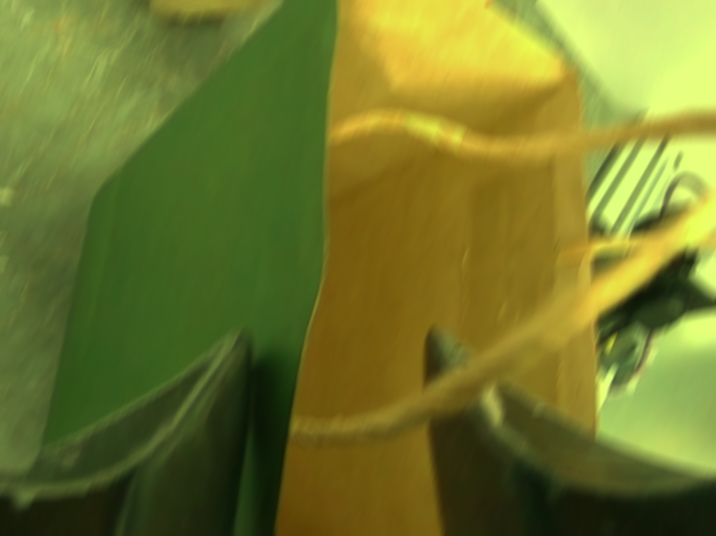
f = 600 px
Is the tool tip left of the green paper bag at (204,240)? No.
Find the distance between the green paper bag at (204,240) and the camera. 19.9 cm or so.
